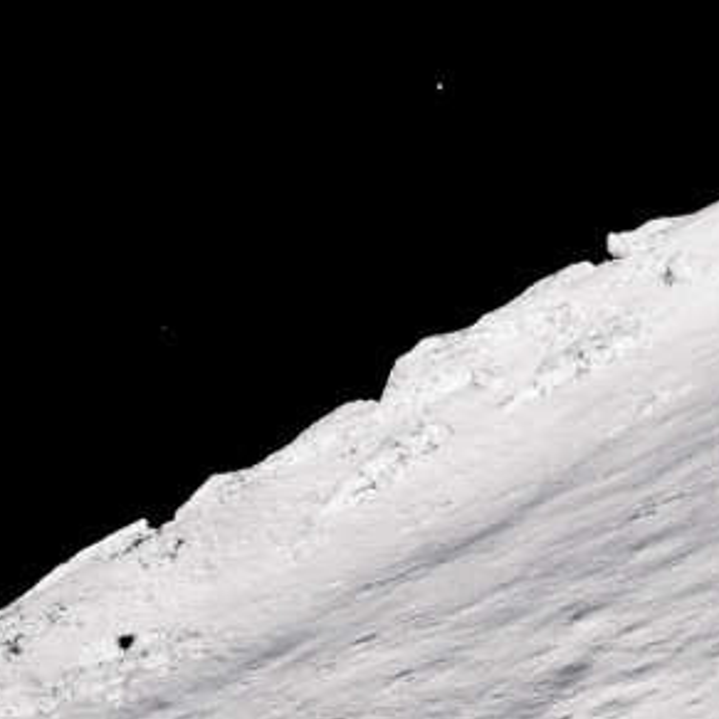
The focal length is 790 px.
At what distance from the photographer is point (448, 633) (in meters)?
25.6

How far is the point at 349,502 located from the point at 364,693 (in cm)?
3155

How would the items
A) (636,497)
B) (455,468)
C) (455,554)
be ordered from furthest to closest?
(455,468) → (455,554) → (636,497)

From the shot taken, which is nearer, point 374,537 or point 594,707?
point 594,707

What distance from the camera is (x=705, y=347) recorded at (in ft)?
176

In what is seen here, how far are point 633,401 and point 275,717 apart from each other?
109 feet

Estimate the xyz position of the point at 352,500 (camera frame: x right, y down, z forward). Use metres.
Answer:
(-0.70, 10.14, 55.69)

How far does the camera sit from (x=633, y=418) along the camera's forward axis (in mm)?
47722

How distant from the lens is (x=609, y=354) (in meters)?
59.4

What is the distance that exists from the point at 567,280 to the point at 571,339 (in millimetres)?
16494

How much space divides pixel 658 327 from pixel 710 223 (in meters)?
18.3

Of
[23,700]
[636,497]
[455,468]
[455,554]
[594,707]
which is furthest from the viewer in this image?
[455,468]

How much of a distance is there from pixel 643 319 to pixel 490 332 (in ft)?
56.2

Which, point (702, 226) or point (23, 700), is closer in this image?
point (23, 700)

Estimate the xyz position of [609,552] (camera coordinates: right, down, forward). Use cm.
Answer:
(791, 626, 2565)

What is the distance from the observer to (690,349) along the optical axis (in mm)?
54513

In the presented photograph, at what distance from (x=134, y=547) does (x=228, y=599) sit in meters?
18.1

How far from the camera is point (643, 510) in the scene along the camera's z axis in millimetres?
28051

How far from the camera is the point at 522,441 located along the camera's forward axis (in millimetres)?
53986

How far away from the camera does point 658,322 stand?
202 ft

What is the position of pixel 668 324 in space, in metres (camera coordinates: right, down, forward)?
(22.77, -2.37, 60.45)

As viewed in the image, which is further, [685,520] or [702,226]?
[702,226]

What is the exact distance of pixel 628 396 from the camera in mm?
51386
